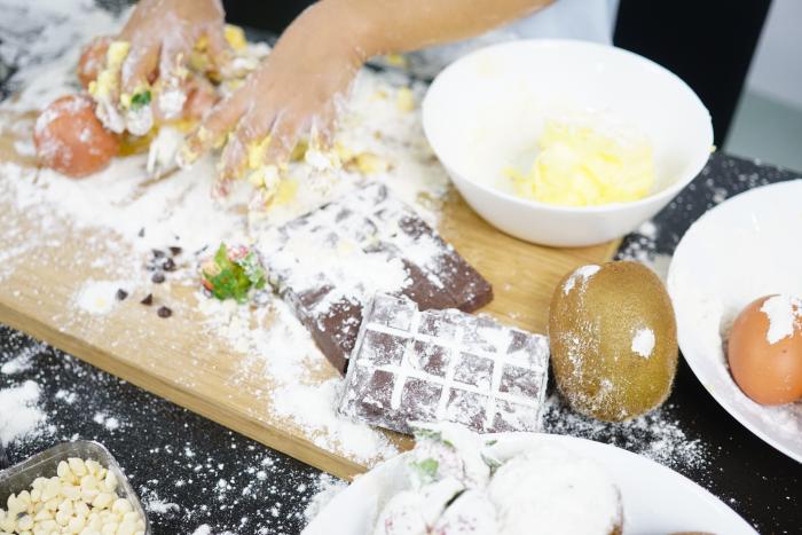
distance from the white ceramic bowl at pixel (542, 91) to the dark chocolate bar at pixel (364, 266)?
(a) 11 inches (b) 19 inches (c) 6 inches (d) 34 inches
c
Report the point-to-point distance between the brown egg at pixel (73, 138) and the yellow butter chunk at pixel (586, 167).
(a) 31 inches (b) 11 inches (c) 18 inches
b
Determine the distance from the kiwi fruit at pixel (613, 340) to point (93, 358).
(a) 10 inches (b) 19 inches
a
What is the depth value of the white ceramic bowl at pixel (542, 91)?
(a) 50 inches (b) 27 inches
b
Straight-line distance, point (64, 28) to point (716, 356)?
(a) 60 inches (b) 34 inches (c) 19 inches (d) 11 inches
c
